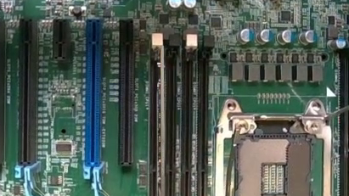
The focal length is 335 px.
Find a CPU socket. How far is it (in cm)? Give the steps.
Location: (273, 171)
Endpoints: (213, 172), (331, 173)
Apparent size = √((331 - 213)² + (173 - 172)²) = 118 px
True size ≈ 7.8 cm
Distance = focal length · true size / apparent size = 335 · 7.8 / 118 = 22.1 cm
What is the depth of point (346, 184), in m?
0.214
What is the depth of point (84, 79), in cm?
21.4
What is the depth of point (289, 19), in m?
0.217
